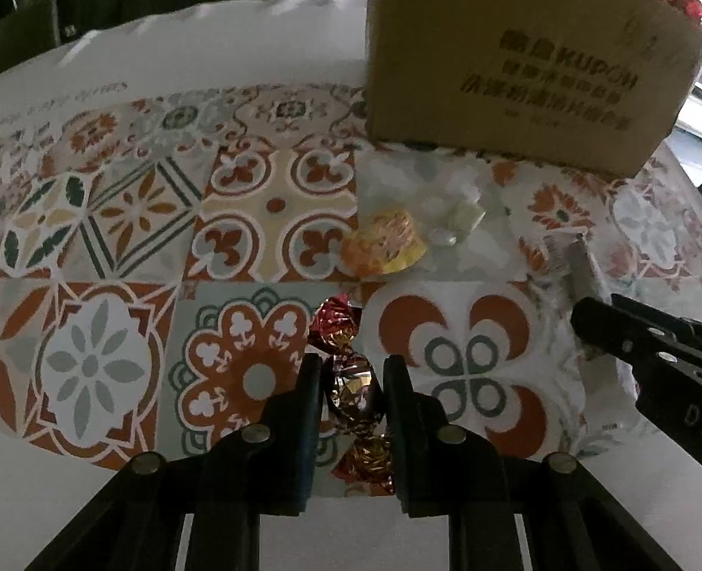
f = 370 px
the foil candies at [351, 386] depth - 4 in
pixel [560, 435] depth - 6 in
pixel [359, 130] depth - 9 in
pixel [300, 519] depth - 5 in
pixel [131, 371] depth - 6 in
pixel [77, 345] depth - 6 in
